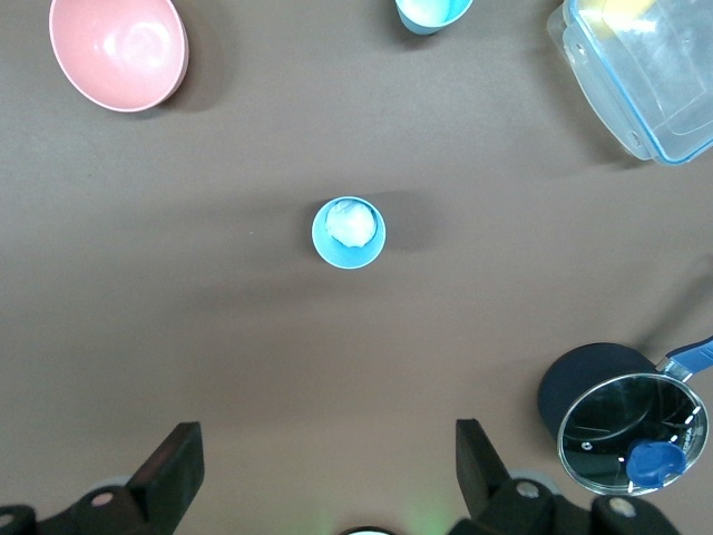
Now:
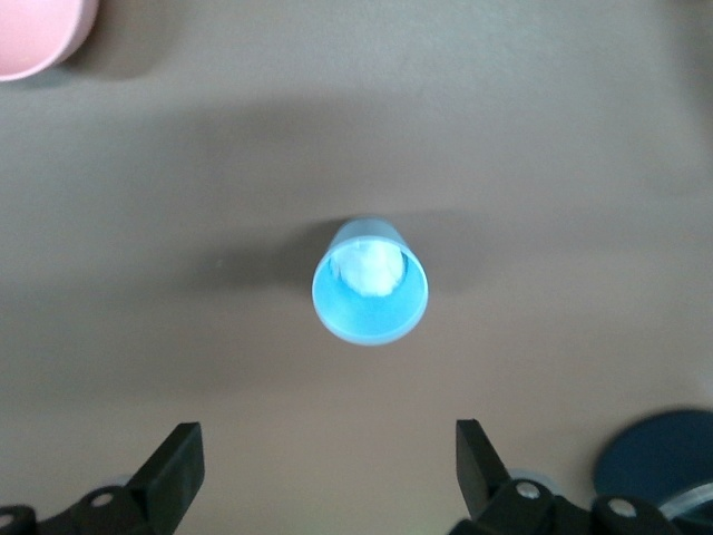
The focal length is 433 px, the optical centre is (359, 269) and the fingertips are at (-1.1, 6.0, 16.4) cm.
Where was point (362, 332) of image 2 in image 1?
[347, 265]
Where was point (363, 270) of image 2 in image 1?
[347, 228]
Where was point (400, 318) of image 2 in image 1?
[370, 255]
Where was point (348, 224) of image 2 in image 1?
[335, 199]
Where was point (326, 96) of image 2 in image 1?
[321, 117]
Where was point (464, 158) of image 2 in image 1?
[412, 155]
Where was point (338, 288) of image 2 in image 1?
[331, 240]
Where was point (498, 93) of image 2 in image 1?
[431, 111]
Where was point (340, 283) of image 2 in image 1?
[332, 238]
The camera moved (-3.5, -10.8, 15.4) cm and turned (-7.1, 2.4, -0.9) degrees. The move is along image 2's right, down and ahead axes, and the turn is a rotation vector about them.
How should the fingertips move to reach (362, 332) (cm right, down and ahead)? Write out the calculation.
In image 1: (347, 265)
Lens distortion: small
With the camera's turn undone = (347, 265) rotated by (7.1, -2.4, 0.9) degrees = (329, 211)
Disparity in y = 211 - 332 = -121 px
Pixels from centre = 211 - 269 = -58 px
Depth = (focal length · move down - pixels from centre · move ahead) / disparity = (433 · (-10.8) - (-58) · 15.4) / (-121) = (-4676.4 - (-893.2)) / (-121) = -3783.2 / (-121) = 31.3 cm
Right of the camera = (x - centre x) · depth / focal length = (362 - 359) · 31.3 / 433 = 0.2 cm
Down from the camera = (y - centre y) · depth / focal length = (332 - 269) · 31.3 / 433 = 4.6 cm
Offset = (right, down, depth) - fingertips = (0.2, 4.6, 31.3) - (-1.1, 6.0, 16.4) = (1.3, -1.4, 14.9) cm
Between the fingers? no
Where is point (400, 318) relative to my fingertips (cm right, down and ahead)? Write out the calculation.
In image 1: (370, 255)
Lens distortion: small
With the camera's turn undone = (370, 255) rotated by (7.1, -2.4, 0.9) degrees = (353, 201)
Disparity in y = 201 - 318 = -117 px
Pixels from centre = 201 - 269 = -68 px
Depth = (focal length · move down - pixels from centre · move ahead) / disparity = (433 · (-10.8) - (-68) · 15.4) / (-117) = (-4676.4 - (-1047.2)) / (-117) = -3629.2 / (-117) = 31.0 cm
Right of the camera = (x - centre x) · depth / focal length = (400 - 359) · 31.0 / 433 = 2.9 cm
Down from the camera = (y - centre y) · depth / focal length = (318 - 269) · 31.0 / 433 = 3.5 cm
Offset = (right, down, depth) - fingertips = (2.9, 3.5, 31.0) - (-1.1, 6.0, 16.4) = (4.0, -2.5, 14.6) cm
Between the fingers? no
